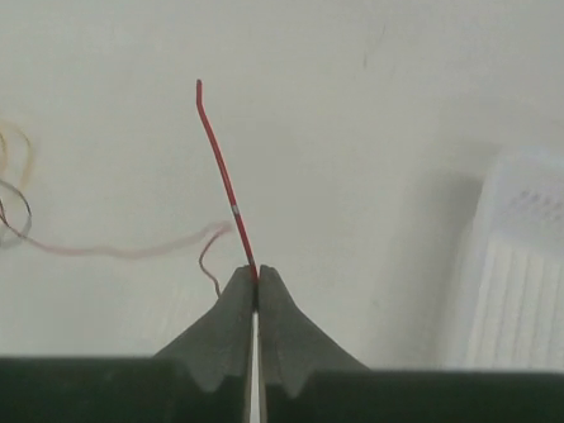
- real distance point 15,298 to point 498,115: 20.7 inches
- point 429,352 depth value: 17.8 inches
- depth of point 412,394: 1.3 inches
- lens-to-point 15,298 distance: 16.5 inches
